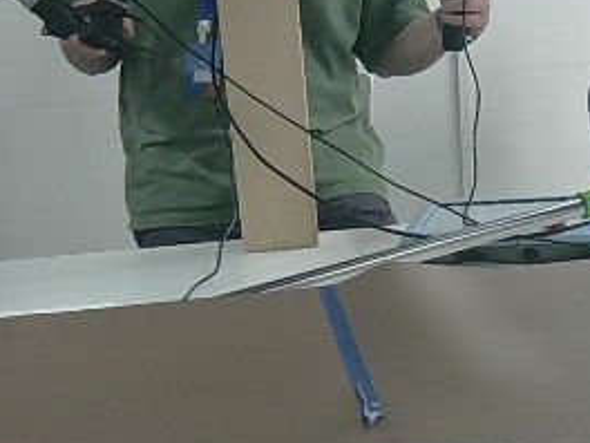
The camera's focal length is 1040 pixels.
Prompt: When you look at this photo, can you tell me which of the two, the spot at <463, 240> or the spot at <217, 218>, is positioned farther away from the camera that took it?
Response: spot at <217, 218>

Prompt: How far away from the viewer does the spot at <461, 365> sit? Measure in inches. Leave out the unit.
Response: 20.0

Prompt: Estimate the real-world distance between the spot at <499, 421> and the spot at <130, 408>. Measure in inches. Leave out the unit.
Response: 6.9

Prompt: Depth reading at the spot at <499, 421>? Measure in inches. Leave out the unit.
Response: 17.1

